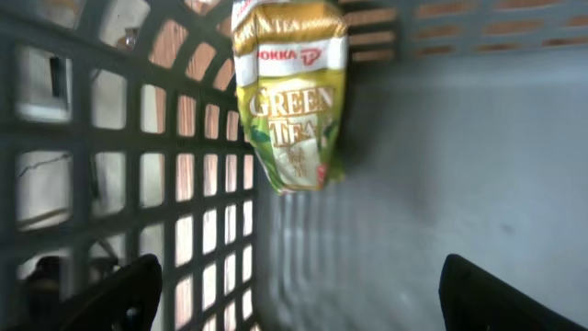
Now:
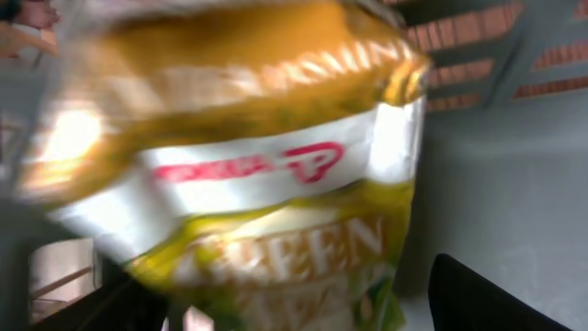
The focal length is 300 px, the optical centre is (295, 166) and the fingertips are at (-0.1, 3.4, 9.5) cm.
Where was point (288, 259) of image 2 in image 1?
[294, 103]
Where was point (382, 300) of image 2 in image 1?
[331, 139]
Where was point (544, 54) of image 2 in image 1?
[414, 32]
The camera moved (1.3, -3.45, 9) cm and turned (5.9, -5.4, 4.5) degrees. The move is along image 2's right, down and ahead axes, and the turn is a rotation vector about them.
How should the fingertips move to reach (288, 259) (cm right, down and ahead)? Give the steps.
Match in image 1: (294, 103)
Lens distortion: small
Corrected for the turn = (294, 103) rotated by (-5.9, 5.4, -4.5) degrees = (318, 134)
Disparity in y = 134 - 259 = -125 px
Pixels from centre = 134 - 166 = -32 px
Depth = (focal length × move down - pixels from centre × move ahead) / disparity = (300 × (-3.45) - (-32) × 9) / (-125) = (-1035 - (-288)) / (-125) = -747 / (-125) = 6.0 cm
Right of the camera = (x - centre x) × depth / focal length = (288 - 295) × 6.0 / 300 = -0.1 cm
Down from the camera = (y - centre y) × depth / focal length = (259 - 166) × 6.0 / 300 = 1.9 cm
From the fingertips = (right, down, depth) - fingertips = (-0.1, 1.9, 6.0) - (-0.1, 3.4, 9.5) = (0.0, -1.5, -3.5) cm
If I closed now, would that point be between the fingertips? no
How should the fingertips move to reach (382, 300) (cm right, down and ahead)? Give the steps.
Match in image 1: (331, 139)
Lens distortion: small
Corrected for the turn = (331, 139) rotated by (-5.9, 5.4, -4.5) degrees = (359, 166)
Disparity in y = 166 - 300 = -134 px
Pixels from centre = 166 - 166 = 0 px
Depth = (focal length × move down - pixels from centre × move ahead) / disparity = (300 × (-3.45) - 0 × 9) / (-134) = (-1035 - 0) / (-134) = -1035 / (-134) = 7.7 cm
Right of the camera = (x - centre x) × depth / focal length = (382 - 295) × 7.7 / 300 = 2.2 cm
Down from the camera = (y - centre y) × depth / focal length = (300 - 166) × 7.7 / 300 = 3.4 cm
From the fingertips = (right, down, depth) - fingertips = (2.2, 3.4, 7.7) - (-0.1, 3.4, 9.5) = (2.3, 0.0, -1.8) cm
If I closed now, would that point be between the fingertips? maybe
